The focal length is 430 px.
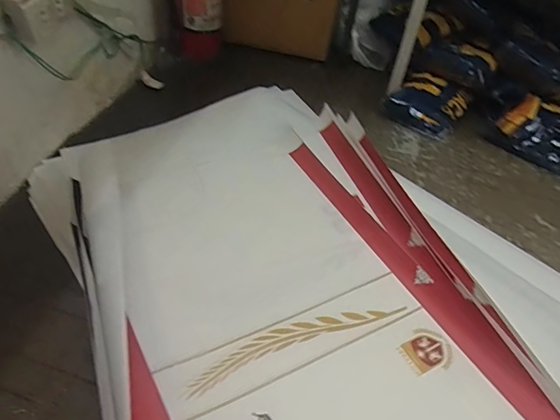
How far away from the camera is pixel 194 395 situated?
0.598 metres

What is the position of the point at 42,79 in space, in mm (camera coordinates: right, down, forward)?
(-499, -273, 870)

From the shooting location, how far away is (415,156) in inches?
43.04

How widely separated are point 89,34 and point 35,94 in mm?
194

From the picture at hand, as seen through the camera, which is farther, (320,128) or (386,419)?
(320,128)

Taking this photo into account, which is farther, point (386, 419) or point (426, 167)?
point (426, 167)

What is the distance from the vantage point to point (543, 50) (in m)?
1.144

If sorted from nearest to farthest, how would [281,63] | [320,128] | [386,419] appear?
1. [386,419]
2. [320,128]
3. [281,63]

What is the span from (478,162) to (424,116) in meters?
0.185

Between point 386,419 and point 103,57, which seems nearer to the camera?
point 386,419

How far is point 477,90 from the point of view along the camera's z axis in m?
1.149

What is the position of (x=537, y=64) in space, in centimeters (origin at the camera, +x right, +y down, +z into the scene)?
(65.5, -37.2, 113.1)

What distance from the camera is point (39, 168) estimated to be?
0.932m

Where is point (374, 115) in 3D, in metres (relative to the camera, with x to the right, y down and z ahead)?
(0.250, -0.252, 1.154)

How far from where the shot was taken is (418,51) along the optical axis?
1.159m

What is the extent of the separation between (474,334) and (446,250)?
0.513 feet

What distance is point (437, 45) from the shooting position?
1264 millimetres

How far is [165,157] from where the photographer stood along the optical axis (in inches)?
37.68

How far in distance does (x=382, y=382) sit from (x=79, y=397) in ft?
1.475

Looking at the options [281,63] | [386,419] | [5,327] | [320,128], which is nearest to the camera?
[386,419]

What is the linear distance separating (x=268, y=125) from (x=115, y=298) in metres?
0.606

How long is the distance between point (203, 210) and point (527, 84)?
902mm

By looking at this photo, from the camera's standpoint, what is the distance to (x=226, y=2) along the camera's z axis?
125.8 cm
